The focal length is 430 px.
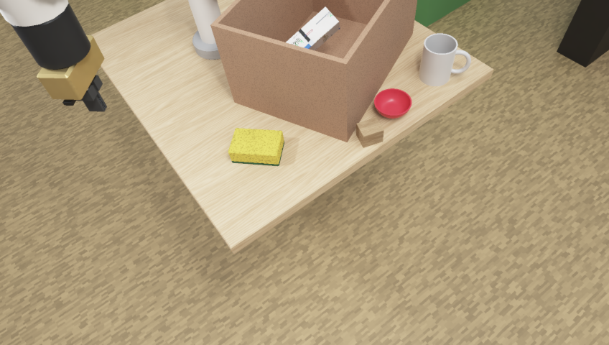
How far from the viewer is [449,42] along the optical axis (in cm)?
98.9

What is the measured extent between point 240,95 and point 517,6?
85.56 inches

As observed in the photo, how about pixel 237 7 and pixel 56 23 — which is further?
pixel 237 7

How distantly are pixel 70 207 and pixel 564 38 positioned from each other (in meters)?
2.52

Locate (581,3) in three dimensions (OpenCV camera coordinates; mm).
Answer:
(1293, -786, 2025)

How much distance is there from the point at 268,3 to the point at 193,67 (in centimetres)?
26.9

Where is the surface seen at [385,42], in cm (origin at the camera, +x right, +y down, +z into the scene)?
(17.5, -28.2, 93.7)

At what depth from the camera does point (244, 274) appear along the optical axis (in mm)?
1704

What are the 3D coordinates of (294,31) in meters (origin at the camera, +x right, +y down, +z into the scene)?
(-0.028, -0.380, 1.167)

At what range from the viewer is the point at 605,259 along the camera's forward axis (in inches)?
63.54

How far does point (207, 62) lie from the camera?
114.2cm

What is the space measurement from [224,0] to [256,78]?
50.5 centimetres

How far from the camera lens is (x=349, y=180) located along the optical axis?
1.92 metres

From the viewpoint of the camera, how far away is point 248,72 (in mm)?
927

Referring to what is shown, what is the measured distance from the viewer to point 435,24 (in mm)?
2475

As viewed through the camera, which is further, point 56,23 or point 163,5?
point 163,5

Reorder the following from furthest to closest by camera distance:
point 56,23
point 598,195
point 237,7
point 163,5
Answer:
point 598,195, point 163,5, point 237,7, point 56,23

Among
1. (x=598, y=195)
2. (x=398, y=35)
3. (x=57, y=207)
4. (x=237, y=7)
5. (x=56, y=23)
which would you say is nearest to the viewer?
(x=56, y=23)

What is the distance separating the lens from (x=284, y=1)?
1.07m

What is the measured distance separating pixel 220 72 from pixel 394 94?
17.65 inches

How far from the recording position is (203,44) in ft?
3.71

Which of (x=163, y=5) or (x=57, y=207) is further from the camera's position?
(x=57, y=207)

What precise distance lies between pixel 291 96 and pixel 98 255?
1.32 m
